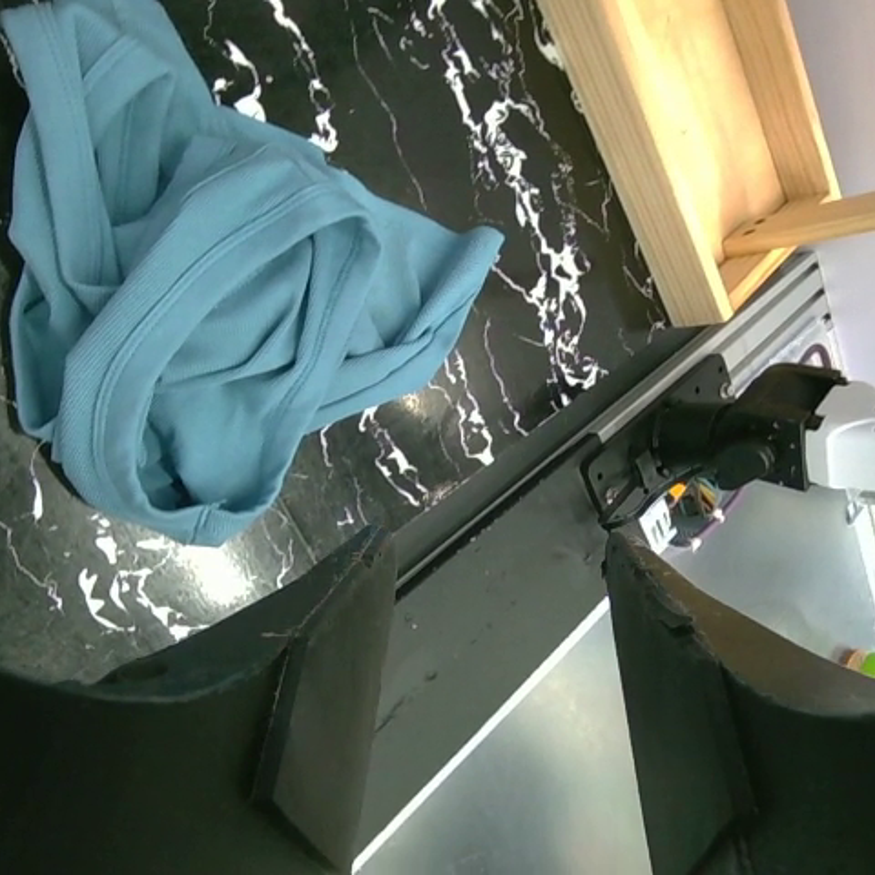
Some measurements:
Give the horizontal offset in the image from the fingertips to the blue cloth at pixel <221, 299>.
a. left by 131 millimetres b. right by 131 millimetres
a.
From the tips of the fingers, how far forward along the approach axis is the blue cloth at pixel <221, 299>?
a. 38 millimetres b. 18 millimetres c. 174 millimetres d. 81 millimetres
c.
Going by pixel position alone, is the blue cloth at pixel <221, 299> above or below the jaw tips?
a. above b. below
a.
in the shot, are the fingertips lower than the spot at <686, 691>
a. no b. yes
a.
